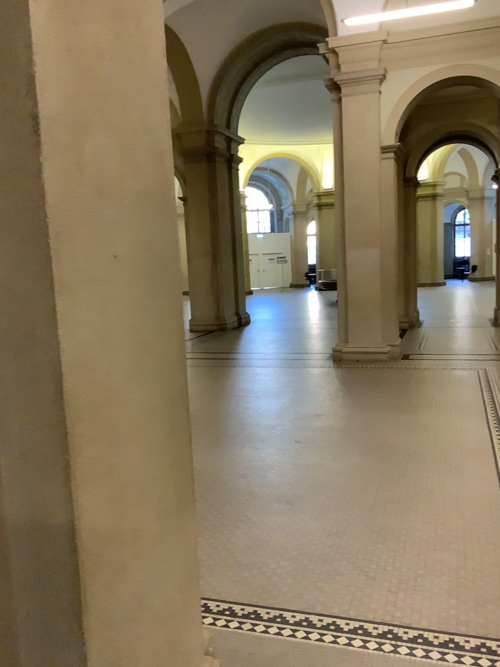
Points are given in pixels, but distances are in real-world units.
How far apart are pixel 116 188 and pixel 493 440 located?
4.23 meters

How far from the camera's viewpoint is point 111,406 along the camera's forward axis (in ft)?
5.10

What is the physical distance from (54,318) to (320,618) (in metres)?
2.02

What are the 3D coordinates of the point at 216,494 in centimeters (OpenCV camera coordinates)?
(-23, 111, 417)

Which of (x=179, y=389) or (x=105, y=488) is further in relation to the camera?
(x=179, y=389)

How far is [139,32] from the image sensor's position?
1655 millimetres

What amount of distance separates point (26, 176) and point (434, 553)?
282 centimetres

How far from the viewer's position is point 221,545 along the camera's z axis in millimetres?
3424

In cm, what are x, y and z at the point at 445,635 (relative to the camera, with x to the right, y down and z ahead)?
(82, 127, 253)

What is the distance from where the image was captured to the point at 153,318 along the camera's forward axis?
69.5 inches

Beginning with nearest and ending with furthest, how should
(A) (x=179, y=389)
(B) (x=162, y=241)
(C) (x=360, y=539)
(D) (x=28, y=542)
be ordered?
(D) (x=28, y=542) → (B) (x=162, y=241) → (A) (x=179, y=389) → (C) (x=360, y=539)

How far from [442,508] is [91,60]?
328 centimetres

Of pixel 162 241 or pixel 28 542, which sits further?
pixel 162 241

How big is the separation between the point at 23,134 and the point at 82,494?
0.83 m

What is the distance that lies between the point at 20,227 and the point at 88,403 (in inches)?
17.4

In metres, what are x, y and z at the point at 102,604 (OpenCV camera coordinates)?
(-0.37, 0.68, 1.52)

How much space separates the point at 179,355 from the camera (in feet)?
6.35

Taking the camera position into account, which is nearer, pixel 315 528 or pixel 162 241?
pixel 162 241

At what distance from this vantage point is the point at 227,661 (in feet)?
8.07

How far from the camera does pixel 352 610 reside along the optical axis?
2.75 metres

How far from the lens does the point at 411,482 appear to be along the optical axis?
4.18 m

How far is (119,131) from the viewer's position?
159cm

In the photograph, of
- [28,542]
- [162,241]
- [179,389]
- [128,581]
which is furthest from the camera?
[179,389]
